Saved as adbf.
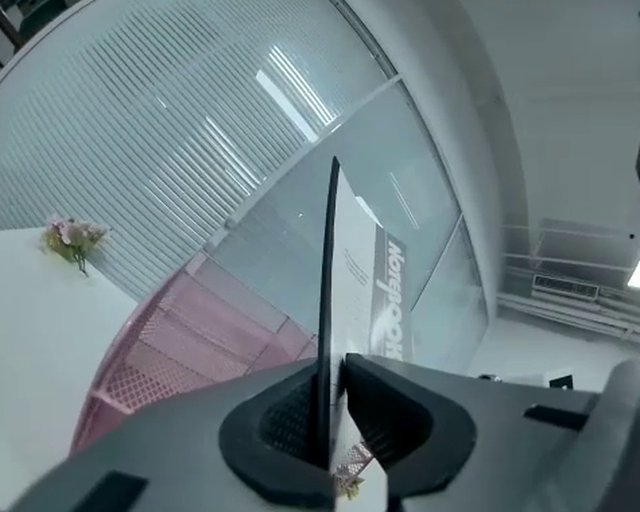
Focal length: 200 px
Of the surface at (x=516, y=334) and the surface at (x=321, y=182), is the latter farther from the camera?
No.
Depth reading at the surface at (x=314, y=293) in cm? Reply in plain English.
I'd estimate 79.8 centimetres.
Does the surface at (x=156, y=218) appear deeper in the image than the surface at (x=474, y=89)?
No.
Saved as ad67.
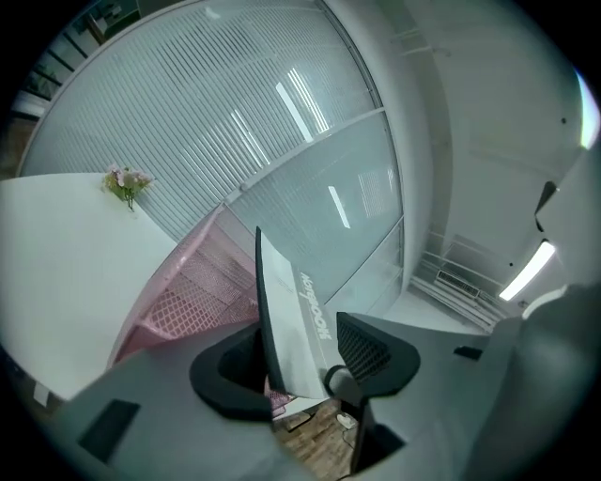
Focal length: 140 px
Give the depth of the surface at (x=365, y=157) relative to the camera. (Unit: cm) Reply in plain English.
Roughly 81.4 centimetres.
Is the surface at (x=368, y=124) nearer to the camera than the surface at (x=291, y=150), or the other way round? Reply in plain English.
That would be the surface at (x=291, y=150).
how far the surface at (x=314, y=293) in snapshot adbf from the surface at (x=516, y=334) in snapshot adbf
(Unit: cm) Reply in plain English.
~245.9 centimetres
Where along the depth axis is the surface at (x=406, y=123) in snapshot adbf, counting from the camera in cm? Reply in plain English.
About 90.8 centimetres from the camera.
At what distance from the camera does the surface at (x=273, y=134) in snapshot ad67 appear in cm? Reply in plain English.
That's 52.9 centimetres.
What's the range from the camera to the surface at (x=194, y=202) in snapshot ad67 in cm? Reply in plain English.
The camera is 48.0 centimetres from the surface at (x=194, y=202) in snapshot ad67.
